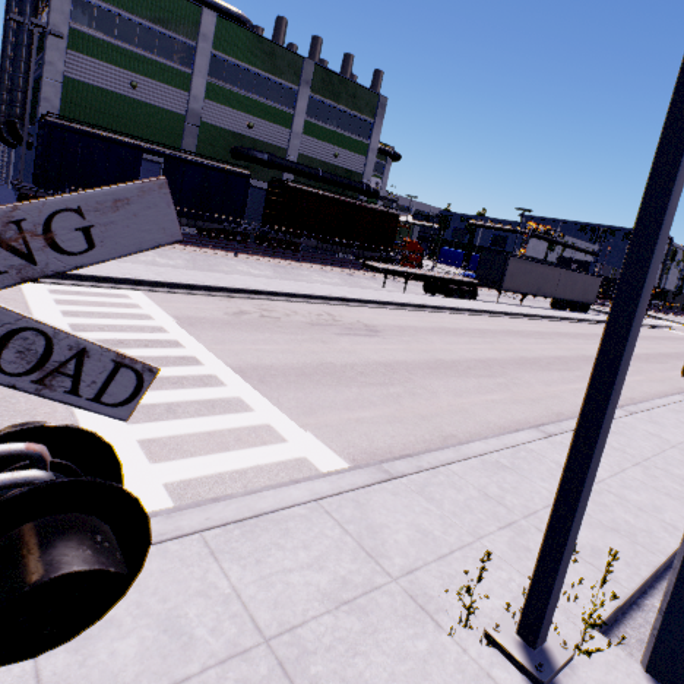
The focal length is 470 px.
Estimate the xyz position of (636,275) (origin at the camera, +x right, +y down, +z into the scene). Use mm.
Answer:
(2016, -458, 3018)

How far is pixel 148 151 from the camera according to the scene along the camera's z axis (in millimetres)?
26508

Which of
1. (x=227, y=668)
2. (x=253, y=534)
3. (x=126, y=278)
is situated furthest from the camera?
(x=126, y=278)

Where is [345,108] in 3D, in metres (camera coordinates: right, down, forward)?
(0.36, -20.01, 38.44)

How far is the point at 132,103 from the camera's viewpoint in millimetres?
29697

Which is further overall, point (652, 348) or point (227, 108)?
point (227, 108)

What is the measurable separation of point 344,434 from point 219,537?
331 cm

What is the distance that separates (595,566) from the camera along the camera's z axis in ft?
16.3

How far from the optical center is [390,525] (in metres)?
5.02

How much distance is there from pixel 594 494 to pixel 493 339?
12.6 metres

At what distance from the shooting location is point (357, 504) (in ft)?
17.3

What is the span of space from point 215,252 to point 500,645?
2538cm

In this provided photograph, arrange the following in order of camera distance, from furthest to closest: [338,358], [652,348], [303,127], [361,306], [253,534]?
[303,127] → [652,348] → [361,306] → [338,358] → [253,534]

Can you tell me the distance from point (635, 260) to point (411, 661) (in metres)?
3.23

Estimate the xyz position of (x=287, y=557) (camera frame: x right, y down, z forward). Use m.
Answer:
(-0.46, 1.85, 4.31)

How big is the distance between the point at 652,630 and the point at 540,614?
39.1 inches

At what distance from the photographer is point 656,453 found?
8608mm

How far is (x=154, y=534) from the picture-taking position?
14.1 ft

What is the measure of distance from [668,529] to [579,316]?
1292 inches

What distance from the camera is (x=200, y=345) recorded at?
10.5m

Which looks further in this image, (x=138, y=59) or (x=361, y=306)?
(x=138, y=59)

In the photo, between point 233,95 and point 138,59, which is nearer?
point 138,59

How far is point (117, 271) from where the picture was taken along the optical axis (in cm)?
1529
